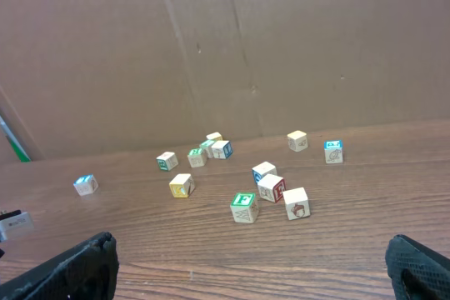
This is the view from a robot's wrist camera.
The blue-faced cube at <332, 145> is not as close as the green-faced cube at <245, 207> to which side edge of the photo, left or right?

left

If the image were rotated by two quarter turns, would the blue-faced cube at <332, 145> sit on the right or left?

left

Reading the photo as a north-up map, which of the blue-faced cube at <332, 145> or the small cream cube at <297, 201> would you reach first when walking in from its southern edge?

the small cream cube

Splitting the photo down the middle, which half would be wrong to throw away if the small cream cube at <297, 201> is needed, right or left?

right

